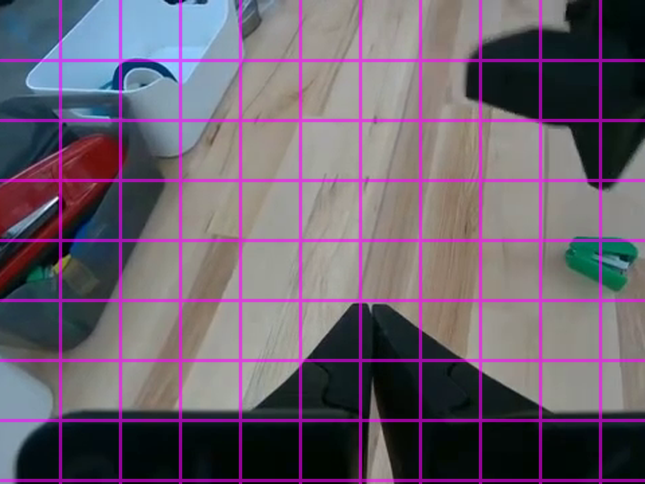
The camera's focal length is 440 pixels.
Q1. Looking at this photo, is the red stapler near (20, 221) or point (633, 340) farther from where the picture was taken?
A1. red stapler near (20, 221)

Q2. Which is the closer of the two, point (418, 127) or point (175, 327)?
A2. point (175, 327)

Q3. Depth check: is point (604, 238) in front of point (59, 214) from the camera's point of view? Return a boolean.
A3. True

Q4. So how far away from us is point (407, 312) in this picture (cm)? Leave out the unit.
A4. 29.2

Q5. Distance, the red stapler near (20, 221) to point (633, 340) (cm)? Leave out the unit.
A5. 43.6

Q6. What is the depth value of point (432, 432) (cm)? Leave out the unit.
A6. 6.1

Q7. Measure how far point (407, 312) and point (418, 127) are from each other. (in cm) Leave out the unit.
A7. 18.3

